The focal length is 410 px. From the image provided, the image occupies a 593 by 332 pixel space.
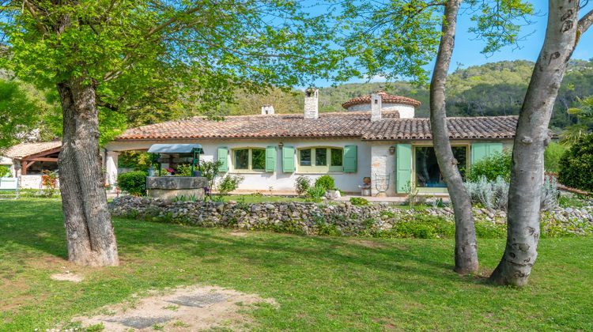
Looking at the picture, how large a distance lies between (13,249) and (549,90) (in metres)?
7.42

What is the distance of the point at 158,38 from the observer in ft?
17.9

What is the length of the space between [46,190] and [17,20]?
44.5 feet

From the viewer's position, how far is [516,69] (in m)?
48.6

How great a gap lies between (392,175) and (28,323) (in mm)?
13515

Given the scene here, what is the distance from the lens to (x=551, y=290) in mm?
4688

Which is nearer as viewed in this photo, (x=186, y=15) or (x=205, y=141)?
(x=186, y=15)

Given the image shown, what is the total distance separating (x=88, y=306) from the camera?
12.7 feet

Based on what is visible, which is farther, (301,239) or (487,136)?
(487,136)

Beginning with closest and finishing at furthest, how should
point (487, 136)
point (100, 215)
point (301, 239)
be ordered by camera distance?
point (100, 215) → point (301, 239) → point (487, 136)

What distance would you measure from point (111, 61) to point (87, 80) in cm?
40

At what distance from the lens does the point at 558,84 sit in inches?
169

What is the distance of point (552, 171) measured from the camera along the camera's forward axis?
22.3 metres

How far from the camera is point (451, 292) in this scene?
4578 mm

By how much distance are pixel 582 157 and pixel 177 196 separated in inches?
536

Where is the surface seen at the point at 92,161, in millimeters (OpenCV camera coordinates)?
(-2711, -58, 5492)

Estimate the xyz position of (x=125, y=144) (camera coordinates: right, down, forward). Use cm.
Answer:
(-791, -100, 1906)

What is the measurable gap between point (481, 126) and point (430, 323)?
46.9ft

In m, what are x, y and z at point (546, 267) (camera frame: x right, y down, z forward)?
(3.50, 1.42, 5.77)

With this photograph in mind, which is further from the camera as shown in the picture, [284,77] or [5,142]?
[5,142]

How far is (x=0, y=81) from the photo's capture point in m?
15.9

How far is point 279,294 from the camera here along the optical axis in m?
4.35

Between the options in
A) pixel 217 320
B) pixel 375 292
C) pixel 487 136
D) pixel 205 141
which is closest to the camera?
pixel 217 320
